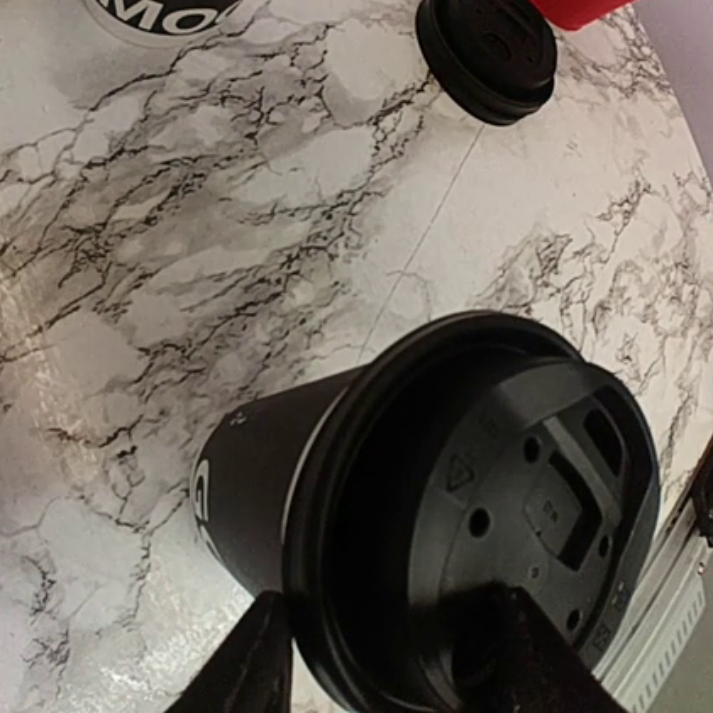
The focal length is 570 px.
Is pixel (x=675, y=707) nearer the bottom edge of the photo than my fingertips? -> yes
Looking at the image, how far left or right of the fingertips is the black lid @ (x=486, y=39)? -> right 5.1 centimetres
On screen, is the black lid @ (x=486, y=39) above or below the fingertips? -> above
